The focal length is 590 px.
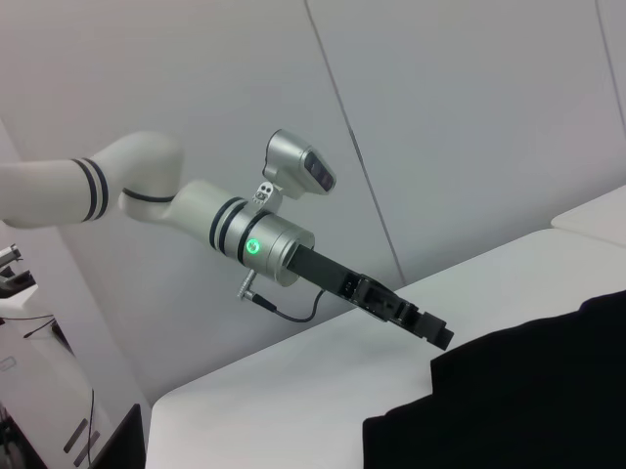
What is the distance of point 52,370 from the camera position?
5.787ft

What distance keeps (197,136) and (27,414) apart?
4.584 ft

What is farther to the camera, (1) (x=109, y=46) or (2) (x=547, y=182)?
(2) (x=547, y=182)

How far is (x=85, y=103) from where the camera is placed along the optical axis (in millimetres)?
736

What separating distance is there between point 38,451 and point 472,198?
5.228 ft

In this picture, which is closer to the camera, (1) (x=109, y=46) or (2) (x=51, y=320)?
(1) (x=109, y=46)

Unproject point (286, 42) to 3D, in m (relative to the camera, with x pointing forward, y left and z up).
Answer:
(0.774, 0.043, 0.252)

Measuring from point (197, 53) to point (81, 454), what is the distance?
1.518 metres

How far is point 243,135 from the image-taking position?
31.03 inches

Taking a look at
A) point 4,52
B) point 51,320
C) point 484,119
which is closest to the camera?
point 4,52

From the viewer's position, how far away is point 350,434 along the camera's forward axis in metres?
0.550

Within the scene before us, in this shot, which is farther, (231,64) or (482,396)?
(231,64)

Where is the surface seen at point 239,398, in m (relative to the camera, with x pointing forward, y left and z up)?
(0.706, 0.095, -0.193)

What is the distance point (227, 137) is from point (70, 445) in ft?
4.716

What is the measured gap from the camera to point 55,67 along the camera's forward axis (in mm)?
719

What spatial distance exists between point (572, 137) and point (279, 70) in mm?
446

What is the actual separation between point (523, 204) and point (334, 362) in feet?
1.315

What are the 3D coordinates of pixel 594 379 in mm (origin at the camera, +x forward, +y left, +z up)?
(488, -224, -117)

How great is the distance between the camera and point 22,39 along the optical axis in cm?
70.4

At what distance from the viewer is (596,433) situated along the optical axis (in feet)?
1.414

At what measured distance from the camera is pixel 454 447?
478 millimetres

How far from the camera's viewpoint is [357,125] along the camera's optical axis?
81.8cm

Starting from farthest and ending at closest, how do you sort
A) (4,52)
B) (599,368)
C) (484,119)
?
(484,119) > (4,52) > (599,368)
